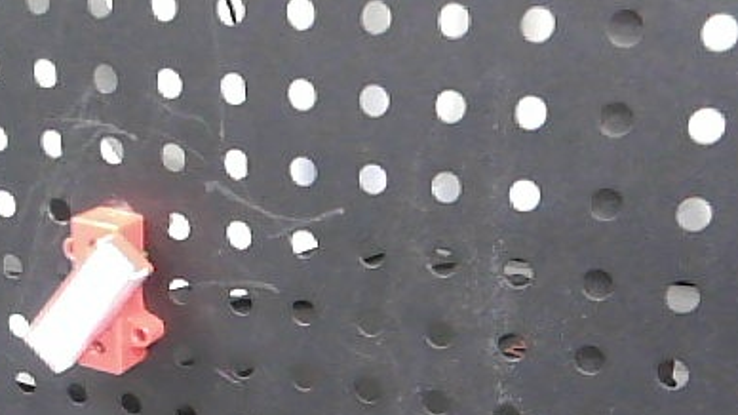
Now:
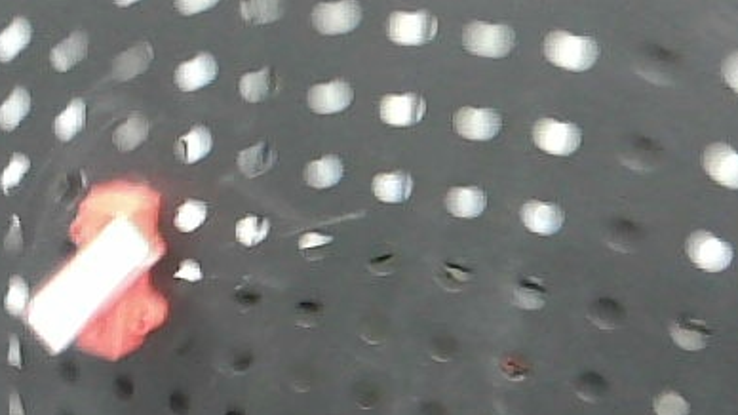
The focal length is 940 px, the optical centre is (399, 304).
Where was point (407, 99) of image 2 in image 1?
[380, 89]
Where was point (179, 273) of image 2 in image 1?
[173, 283]
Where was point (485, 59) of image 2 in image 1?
[455, 41]
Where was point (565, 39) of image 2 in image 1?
[533, 13]
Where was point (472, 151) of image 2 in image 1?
[449, 135]
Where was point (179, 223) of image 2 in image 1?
[171, 233]
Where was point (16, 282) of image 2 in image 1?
[16, 306]
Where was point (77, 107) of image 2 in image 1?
[59, 129]
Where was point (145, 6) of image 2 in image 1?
[114, 20]
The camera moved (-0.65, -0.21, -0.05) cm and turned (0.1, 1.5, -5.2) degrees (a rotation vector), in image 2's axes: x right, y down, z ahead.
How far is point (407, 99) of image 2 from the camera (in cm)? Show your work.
Same point in image 1: (380, 89)
Lens distortion: small
Without the rotation = (380, 89) rotated by (-0.1, -1.5, 5.2) degrees = (375, 89)
Disparity in x = 375 - 407 = -32 px
Pixels from centre = 375 - 399 = -24 px
Depth = (focal length * move right - pixels from centre * move ahead) / disparity = (940 * (-0.65) - (-24) * (-0.05)) / (-32) = (-611 - 1.2) / (-32) = -612.2 / (-32) = 19.1 cm
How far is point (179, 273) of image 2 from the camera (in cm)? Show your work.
Same point in image 1: (173, 283)
Lens distortion: small
Without the rotation = (173, 283) rotated by (-0.1, -1.5, 5.2) degrees = (150, 263)
Disparity in x = 150 - 179 = -29 px
Pixels from centre = 150 - 399 = -249 px
Depth = (focal length * move right - pixels from centre * move ahead) / disparity = (940 * (-0.65) - (-249) * (-0.05)) / (-29) = (-611 - 12.45) / (-29) = -623.45 / (-29) = 21.5 cm
